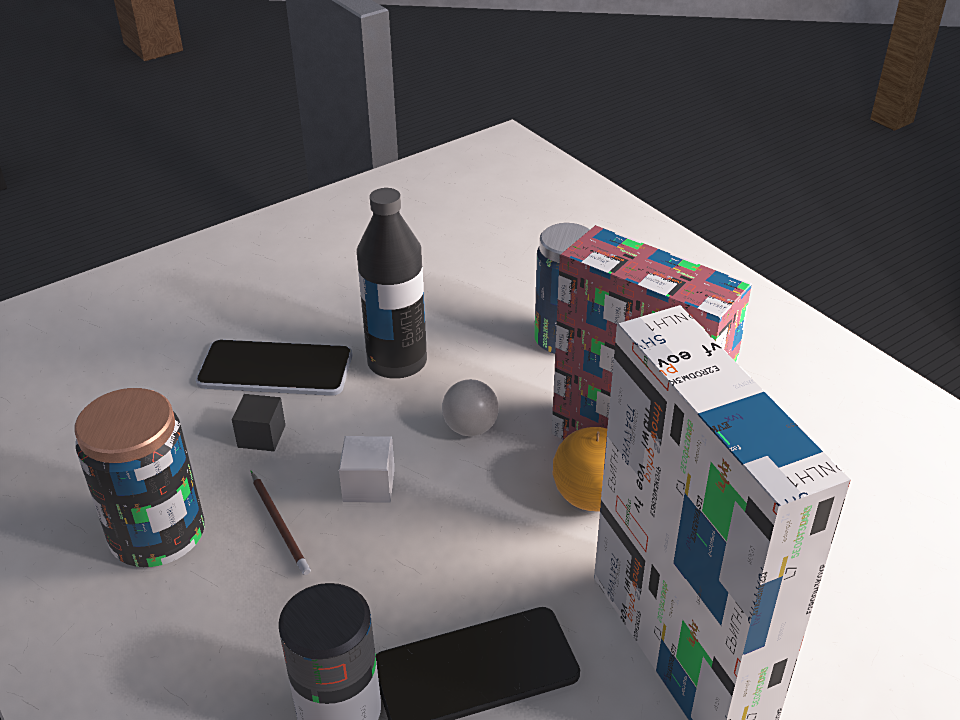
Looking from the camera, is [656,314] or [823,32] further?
[823,32]

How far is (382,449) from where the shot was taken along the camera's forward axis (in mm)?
1026

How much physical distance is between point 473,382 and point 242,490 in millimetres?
245

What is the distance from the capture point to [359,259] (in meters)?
1.093

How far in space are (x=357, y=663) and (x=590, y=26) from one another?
356.3 centimetres

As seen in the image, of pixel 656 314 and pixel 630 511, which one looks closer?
pixel 656 314

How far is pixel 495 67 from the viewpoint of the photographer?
3754mm

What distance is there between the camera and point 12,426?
1.120 metres

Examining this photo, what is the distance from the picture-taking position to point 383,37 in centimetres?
218.8

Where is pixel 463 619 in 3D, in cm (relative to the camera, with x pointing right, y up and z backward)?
(-1.4, -22.0, -93.2)

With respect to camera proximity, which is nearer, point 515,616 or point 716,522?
point 716,522

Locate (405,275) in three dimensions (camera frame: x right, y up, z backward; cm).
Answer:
(-7.4, 8.4, -109.2)

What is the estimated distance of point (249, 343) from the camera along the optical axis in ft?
3.959

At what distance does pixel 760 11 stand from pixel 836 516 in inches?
145.96

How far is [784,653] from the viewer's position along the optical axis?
0.767 meters

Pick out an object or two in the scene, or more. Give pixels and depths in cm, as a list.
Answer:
- phone (275, 367): 117.5 cm
- bottle (391, 290): 109.7 cm

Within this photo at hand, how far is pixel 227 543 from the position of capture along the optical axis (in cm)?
99.8

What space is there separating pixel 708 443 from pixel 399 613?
35.6 cm
